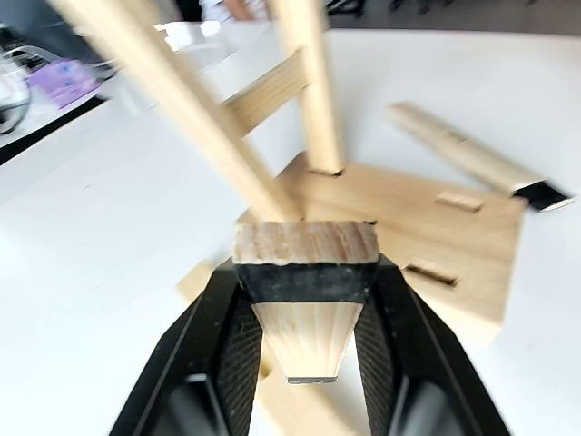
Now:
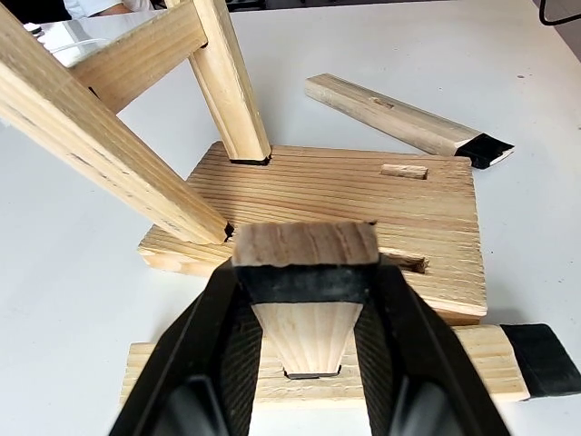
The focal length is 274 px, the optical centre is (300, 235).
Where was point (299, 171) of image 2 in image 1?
[366, 186]
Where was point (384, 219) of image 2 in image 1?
[430, 241]
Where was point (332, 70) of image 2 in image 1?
[416, 97]
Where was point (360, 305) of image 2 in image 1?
on the gripper
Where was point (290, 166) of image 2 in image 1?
[360, 181]
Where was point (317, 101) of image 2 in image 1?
[395, 125]
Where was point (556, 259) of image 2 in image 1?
out of view
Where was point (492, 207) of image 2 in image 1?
[538, 248]
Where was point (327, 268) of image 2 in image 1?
on the gripper
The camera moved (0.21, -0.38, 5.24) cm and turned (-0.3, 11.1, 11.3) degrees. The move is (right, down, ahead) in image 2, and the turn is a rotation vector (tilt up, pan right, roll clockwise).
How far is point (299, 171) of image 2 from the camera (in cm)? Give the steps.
Match in image 1: (366, 186)
Lens distortion: small
Without the rotation = (366, 186) rotated by (0.3, -11.1, -11.3) degrees = (301, 179)
Parallax in y = 179 - 171 = 8 px, too small to triangulate
Depth ≈ 22.3 cm
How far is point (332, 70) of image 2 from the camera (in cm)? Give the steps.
Match in image 1: (416, 97)
Lens distortion: small
Without the rotation = (416, 97) rotated by (0.3, -11.1, -11.3) degrees = (331, 88)
Parallax in y = 88 - 70 = 18 px
Pixels from centre = 88 - 235 = -147 px
Depth = (focal length × move down - pixels from centre × move ahead) / parallax = (274 × (-0.38) - (-147) × 5.24) / 18 = (-104.12 - (-770.28)) / 18 = 666.16 / 18 = 37.0 cm
